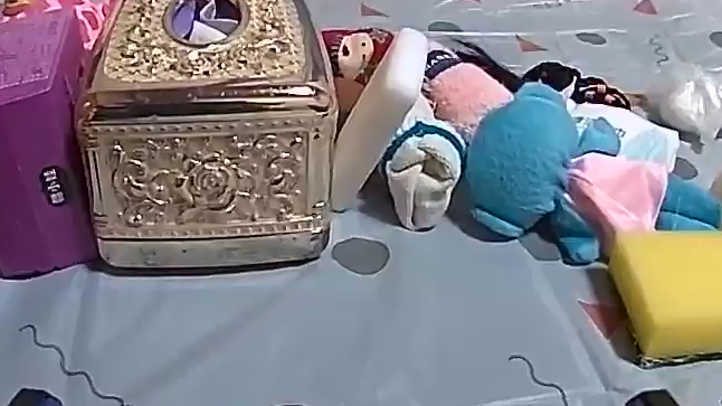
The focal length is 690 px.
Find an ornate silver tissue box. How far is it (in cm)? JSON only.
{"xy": [206, 140], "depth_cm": 30.3}
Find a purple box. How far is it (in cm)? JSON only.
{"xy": [21, 140], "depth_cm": 30.1}
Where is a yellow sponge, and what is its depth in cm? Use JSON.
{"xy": [713, 296], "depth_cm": 29.0}
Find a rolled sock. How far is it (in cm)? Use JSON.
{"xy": [423, 173], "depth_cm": 36.5}
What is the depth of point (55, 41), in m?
0.339
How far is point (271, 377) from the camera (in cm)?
28.9
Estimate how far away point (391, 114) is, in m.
0.342
